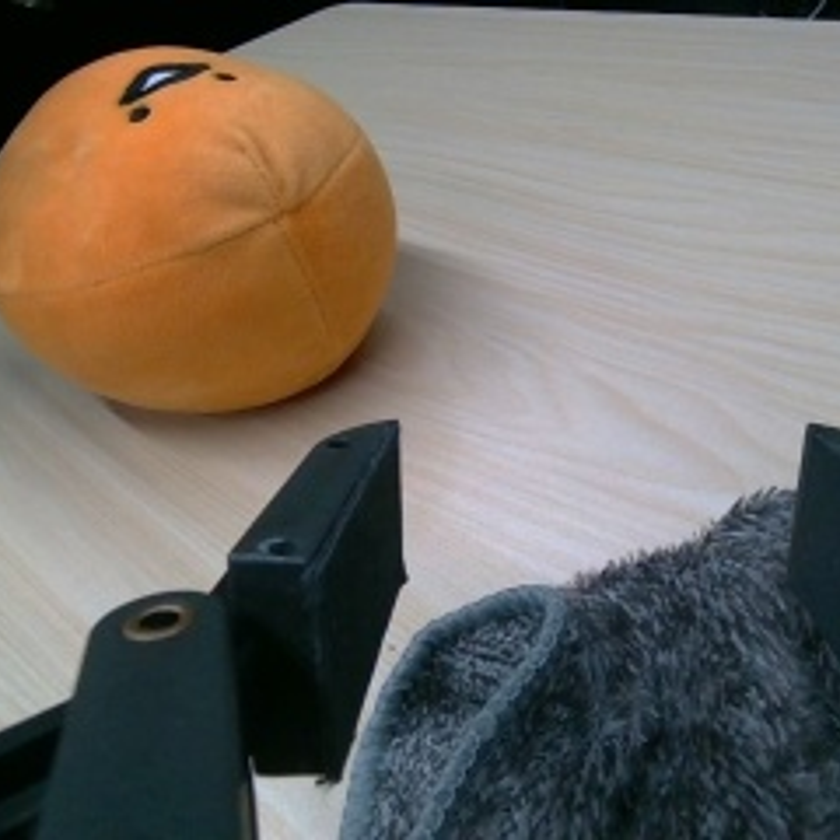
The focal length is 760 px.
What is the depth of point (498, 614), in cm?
14.9
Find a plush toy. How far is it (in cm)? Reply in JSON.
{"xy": [187, 225], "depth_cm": 20.5}
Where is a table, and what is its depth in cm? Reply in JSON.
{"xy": [761, 264], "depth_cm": 28.0}
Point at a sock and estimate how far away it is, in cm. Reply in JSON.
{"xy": [659, 719], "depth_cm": 13.1}
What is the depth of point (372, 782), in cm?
13.0
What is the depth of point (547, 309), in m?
0.282
